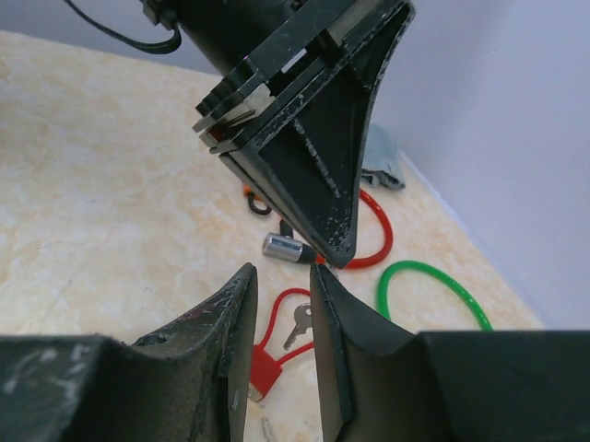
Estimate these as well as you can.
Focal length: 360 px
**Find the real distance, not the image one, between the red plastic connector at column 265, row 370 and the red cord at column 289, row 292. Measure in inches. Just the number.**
4.0

